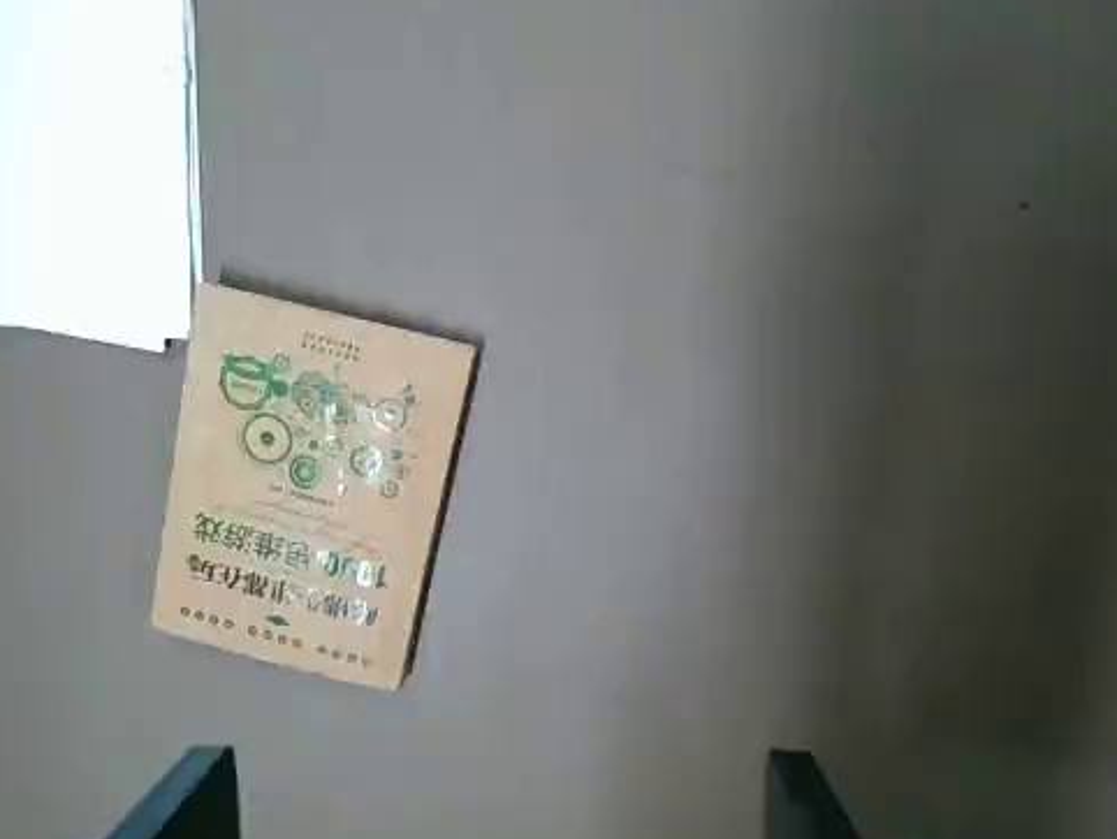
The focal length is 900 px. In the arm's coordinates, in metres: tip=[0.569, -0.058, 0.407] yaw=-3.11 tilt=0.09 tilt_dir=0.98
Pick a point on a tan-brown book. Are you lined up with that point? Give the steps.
Tan-brown book: pixel (316, 436)
Spot straight below the gripper: (589, 420)
Error right in the picture ≈ -0.168 m
Error up in the picture ≈ -0.009 m
Picture right, in the arm's axes = (cos(yaw), sin(yaw)) = (cos(-3.11), sin(-3.11)) = (-1.000, -0.032)
Picture up, in the arm's axes = (-sin(yaw), cos(yaw)) = (0.032, -1.000)
Move = error right · picture right + error up · picture up = -0.168 · (-1.000, -0.032) + (-0.009) · (0.032, -1.000) = (0.168, 0.014) m
Goal = tip + move = (0.569, -0.058) + (0.168, 0.014) = (0.737, -0.044) m
Length of the move = √(0.168² + 0.014²) = 0.169 m
Lined up (within 0.02 m)? 0.169 ≥ 0.02, so no
